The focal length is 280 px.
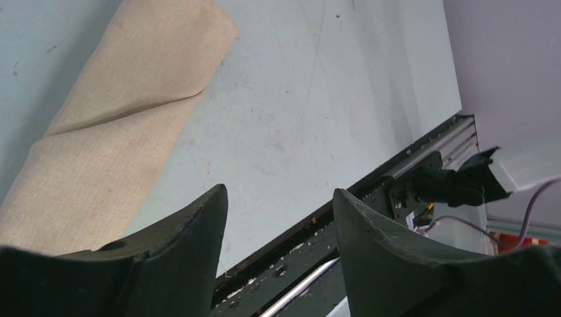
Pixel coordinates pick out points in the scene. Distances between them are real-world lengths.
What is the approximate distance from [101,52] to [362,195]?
0.388 metres

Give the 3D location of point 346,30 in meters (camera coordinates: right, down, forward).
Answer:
(0.101, -0.201, 0.441)

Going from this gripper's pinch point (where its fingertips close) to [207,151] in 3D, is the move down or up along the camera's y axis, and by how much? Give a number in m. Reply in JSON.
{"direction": "up", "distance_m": 0.027}

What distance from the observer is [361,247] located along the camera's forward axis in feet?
0.318

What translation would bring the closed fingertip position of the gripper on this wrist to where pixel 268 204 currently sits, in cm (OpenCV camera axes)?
(-1.5, 3.8, 20.5)

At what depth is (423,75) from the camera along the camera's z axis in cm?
57.6

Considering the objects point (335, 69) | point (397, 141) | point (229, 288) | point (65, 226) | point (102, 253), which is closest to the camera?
point (102, 253)

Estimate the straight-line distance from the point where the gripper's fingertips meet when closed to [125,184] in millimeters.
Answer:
168

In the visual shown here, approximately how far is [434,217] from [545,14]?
450 mm

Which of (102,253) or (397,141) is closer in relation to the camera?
(102,253)

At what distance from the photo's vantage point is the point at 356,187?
1.507 ft

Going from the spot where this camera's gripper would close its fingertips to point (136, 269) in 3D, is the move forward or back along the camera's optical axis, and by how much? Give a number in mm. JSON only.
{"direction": "back", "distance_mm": 91}

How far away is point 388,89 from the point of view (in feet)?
1.657

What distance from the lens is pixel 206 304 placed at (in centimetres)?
11.1

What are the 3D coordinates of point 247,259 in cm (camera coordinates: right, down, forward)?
(-4.2, 12.1, 34.4)

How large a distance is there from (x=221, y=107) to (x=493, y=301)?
0.304 metres

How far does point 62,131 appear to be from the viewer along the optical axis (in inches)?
8.79

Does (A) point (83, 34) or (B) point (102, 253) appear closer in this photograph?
(B) point (102, 253)

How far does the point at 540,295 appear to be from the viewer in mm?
34

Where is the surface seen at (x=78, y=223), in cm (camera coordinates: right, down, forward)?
(-16.3, 5.1, 22.6)

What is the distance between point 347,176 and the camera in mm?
440

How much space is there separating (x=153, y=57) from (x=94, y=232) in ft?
0.521

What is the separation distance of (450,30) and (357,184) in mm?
500

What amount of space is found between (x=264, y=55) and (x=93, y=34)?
0.179 meters

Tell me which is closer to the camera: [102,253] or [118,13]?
[102,253]

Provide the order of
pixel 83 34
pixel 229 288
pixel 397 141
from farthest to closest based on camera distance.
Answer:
pixel 397 141
pixel 229 288
pixel 83 34

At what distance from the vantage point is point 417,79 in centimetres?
56.3
